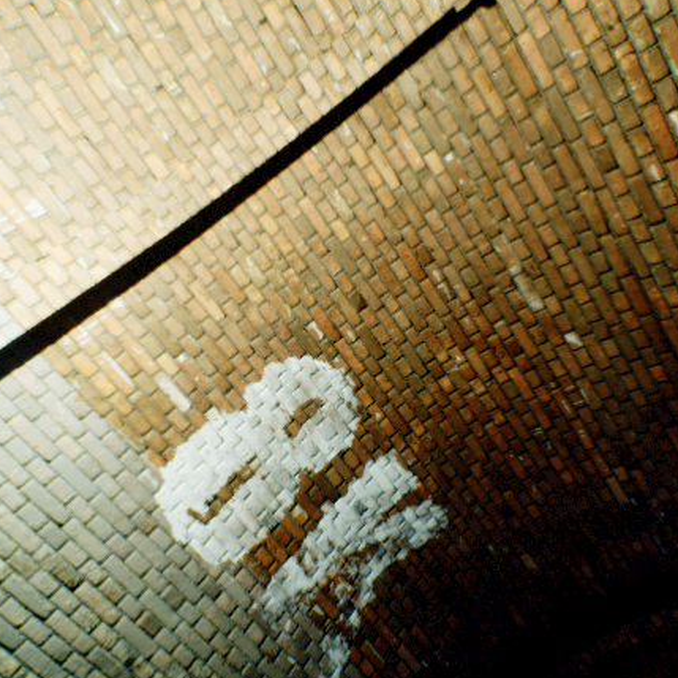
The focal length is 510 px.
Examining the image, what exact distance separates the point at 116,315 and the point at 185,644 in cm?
207

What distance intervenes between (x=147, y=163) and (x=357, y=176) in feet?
4.38

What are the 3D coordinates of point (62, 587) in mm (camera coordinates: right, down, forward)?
(-1527, 1373, 2706)

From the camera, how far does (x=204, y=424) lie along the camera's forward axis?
328cm

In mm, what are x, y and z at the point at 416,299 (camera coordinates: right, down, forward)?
(554, -276, 3660)

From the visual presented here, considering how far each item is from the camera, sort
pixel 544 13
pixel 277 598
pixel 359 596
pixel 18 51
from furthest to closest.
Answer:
pixel 359 596 → pixel 277 598 → pixel 18 51 → pixel 544 13

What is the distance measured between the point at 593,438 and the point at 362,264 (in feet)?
7.38

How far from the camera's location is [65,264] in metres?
2.77

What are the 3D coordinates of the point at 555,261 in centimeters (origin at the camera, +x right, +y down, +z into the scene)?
(142, -50, 339)

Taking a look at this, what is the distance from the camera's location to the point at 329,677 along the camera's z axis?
11.6 feet

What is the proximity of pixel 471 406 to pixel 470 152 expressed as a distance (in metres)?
1.84

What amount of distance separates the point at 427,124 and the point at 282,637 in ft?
11.5

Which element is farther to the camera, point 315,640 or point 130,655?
point 315,640

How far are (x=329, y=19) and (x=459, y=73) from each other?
0.83 m

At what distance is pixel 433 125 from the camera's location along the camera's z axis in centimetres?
320

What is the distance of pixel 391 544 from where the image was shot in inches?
154

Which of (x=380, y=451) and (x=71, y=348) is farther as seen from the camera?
(x=380, y=451)

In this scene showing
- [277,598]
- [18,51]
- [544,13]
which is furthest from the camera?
[277,598]

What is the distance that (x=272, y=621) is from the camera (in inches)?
132

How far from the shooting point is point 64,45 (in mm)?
2931

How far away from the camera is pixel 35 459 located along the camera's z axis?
8.97 feet

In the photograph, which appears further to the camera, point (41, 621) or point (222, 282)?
point (222, 282)

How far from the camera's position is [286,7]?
121 inches
